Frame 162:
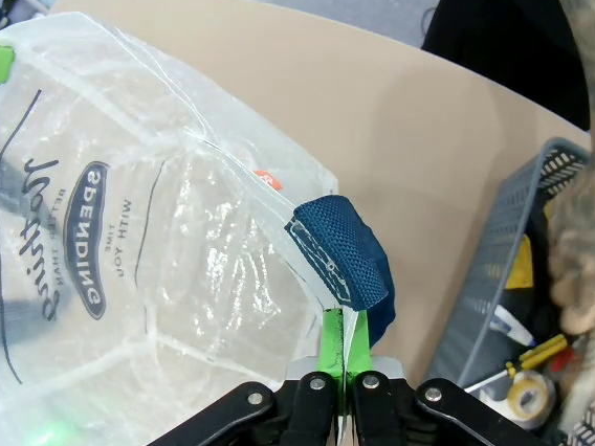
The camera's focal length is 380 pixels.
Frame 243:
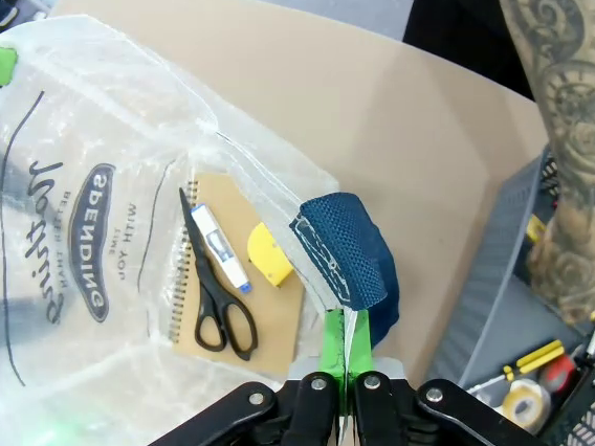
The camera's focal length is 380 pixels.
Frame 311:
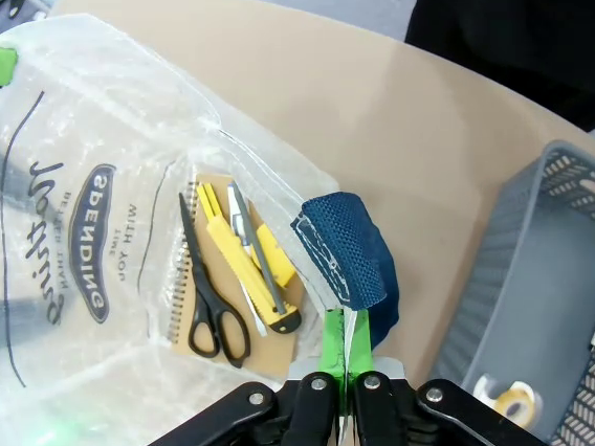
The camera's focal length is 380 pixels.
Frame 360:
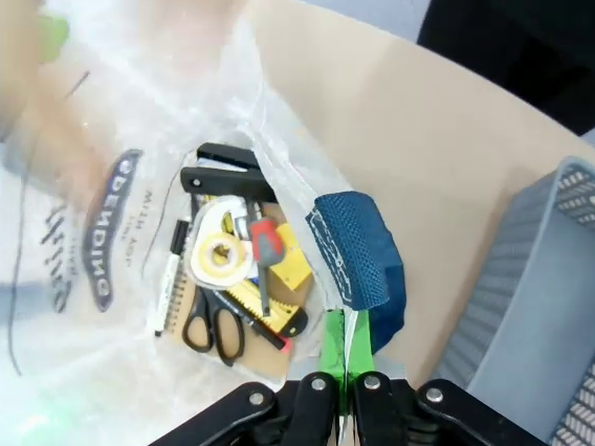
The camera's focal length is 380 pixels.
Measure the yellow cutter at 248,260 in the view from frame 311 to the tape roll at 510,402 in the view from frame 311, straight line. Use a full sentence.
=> The segment joining the yellow cutter at 248,260 in the view from frame 311 and the tape roll at 510,402 in the view from frame 311 has a length of 28.3 centimetres.
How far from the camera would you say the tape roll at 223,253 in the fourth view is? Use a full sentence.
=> The distance between the camera and the tape roll at 223,253 in the fourth view comes out to 32.9 centimetres.
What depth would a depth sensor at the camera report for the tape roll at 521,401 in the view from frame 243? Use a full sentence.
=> Judging by eye, the tape roll at 521,401 in the view from frame 243 is 29.0 centimetres from the camera.
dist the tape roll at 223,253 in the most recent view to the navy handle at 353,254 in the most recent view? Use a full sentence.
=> The segment joining the tape roll at 223,253 in the most recent view and the navy handle at 353,254 in the most recent view has a length of 22.6 centimetres.
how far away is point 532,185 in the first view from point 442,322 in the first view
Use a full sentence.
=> In the real scene, point 442,322 in the first view and point 532,185 in the first view are separated by 16.9 centimetres, point to point.
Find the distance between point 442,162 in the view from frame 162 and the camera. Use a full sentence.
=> The range from the camera to point 442,162 in the view from frame 162 is 36.1 centimetres.
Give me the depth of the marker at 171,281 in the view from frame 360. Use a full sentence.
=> Seen from the camera, the marker at 171,281 in the view from frame 360 lies at a depth of 34.6 centimetres.
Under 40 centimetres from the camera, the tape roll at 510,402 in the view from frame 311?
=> Yes
